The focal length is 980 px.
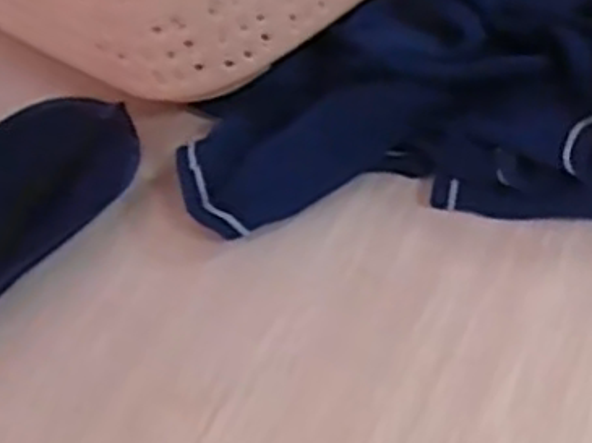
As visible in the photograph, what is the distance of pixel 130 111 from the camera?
0.46 metres

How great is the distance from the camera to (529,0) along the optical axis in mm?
409

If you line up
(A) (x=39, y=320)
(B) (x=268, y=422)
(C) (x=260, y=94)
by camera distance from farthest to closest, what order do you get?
1. (C) (x=260, y=94)
2. (A) (x=39, y=320)
3. (B) (x=268, y=422)

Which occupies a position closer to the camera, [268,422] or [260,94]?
[268,422]

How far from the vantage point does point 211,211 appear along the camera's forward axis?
400 mm

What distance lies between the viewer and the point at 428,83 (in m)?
0.40

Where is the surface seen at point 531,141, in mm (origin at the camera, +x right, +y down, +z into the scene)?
(91, -31, 376)

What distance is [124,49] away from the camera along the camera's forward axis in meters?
0.41

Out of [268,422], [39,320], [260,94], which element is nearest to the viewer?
[268,422]

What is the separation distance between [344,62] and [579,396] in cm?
17.2

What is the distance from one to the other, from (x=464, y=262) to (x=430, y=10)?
0.386ft

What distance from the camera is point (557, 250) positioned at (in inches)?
14.71

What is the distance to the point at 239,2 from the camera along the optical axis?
400 mm

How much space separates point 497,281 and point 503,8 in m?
0.12

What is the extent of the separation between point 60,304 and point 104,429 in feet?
0.21

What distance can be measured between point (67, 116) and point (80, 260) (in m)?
0.10

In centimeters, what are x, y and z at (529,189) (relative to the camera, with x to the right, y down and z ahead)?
(9.0, -1.2, 37.6)

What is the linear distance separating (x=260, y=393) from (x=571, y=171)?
14.0cm

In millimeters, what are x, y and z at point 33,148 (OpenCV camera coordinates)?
(-122, -35, 468)

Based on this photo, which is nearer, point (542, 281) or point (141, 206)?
point (542, 281)

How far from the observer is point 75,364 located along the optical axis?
1.240 ft

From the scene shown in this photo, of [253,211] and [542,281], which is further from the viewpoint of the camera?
[253,211]

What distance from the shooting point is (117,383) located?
368 millimetres
